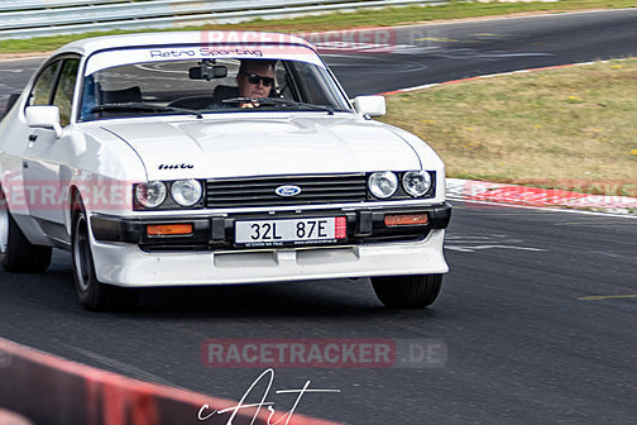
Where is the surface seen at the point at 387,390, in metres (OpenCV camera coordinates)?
(0.28, 0.73, 12.15)

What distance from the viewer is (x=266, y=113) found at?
17.0 meters

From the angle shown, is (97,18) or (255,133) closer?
(255,133)

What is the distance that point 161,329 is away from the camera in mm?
14617

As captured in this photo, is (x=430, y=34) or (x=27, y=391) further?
(x=430, y=34)

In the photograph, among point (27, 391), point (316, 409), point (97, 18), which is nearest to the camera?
point (27, 391)

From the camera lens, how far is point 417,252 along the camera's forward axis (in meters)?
15.3

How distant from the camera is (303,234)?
48.4 feet

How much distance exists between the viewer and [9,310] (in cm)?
1568

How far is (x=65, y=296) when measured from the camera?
16.7 m

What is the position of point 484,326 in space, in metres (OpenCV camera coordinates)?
(0.83, 0.57, 14.85)

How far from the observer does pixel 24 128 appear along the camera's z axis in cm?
1857

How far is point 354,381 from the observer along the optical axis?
1250 centimetres

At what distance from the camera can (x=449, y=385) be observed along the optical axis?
1228cm

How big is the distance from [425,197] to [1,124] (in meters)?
5.28

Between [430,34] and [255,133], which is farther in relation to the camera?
[430,34]

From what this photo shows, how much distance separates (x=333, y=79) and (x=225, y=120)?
1.63 m

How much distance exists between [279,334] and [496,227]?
879cm

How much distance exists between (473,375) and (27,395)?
560cm

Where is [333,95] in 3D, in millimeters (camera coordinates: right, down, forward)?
(87, -701, 17784)

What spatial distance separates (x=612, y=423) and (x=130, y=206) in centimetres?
407

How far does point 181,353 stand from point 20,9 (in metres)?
41.2

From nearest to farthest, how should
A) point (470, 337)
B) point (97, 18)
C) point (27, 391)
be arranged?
point (27, 391)
point (470, 337)
point (97, 18)
